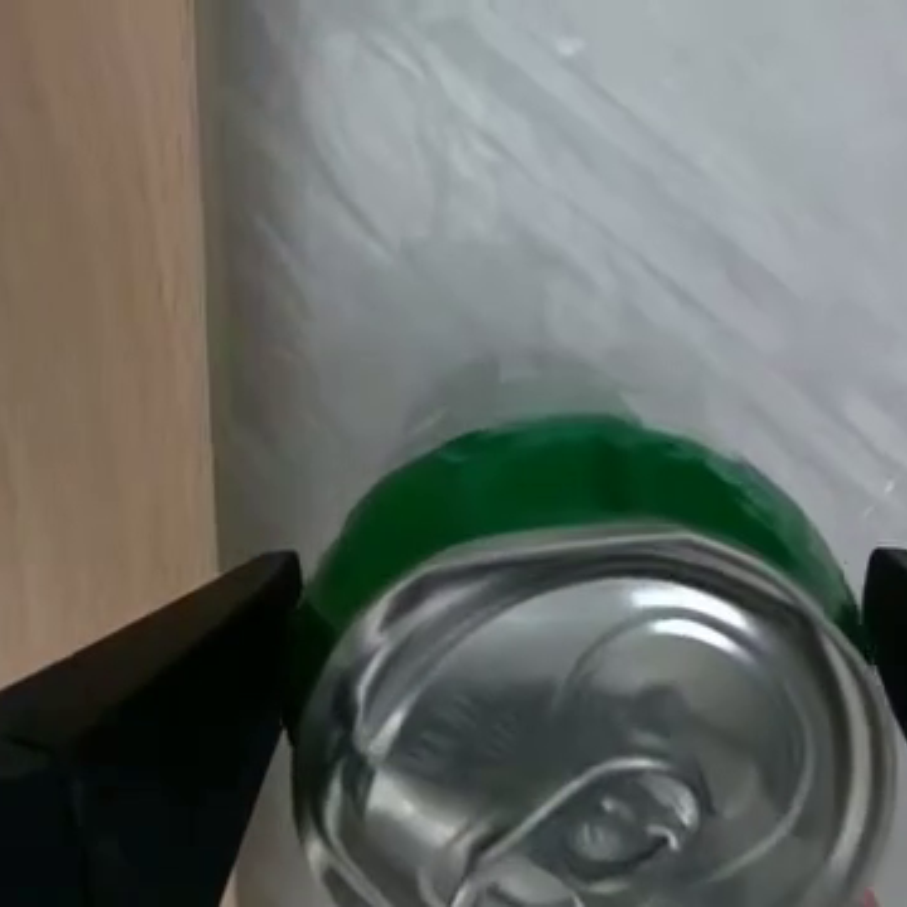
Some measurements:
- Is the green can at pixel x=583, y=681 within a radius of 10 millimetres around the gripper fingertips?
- nope
